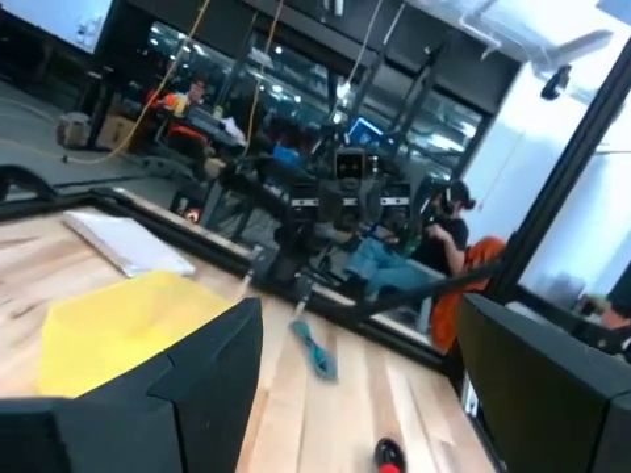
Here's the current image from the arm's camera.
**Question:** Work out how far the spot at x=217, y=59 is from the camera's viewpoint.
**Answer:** about 4.37 meters

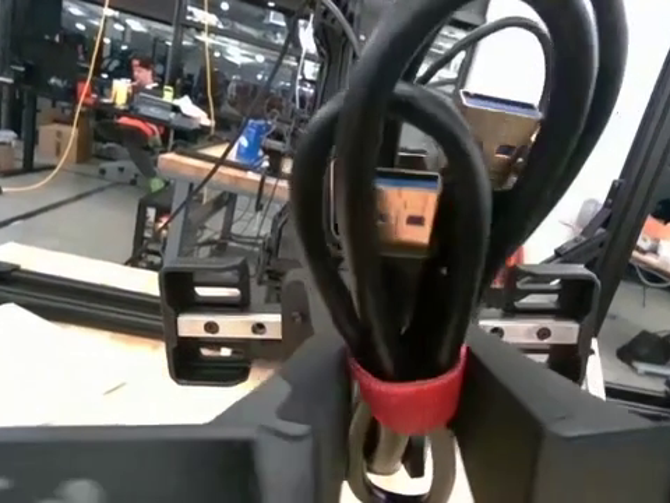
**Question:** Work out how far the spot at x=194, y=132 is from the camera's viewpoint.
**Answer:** about 3.67 meters

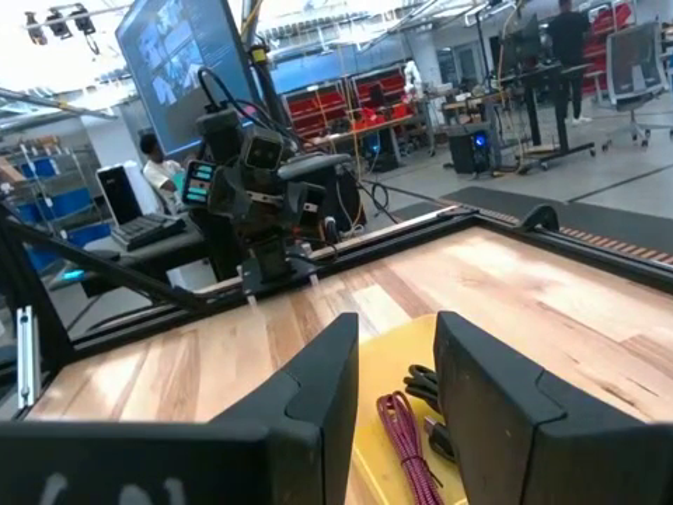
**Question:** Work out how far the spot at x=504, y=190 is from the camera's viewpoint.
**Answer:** about 4.08 meters

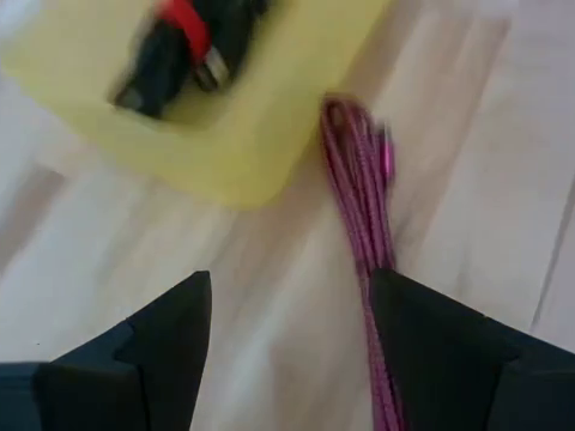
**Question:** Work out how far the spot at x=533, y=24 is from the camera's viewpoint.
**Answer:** about 0.22 meters

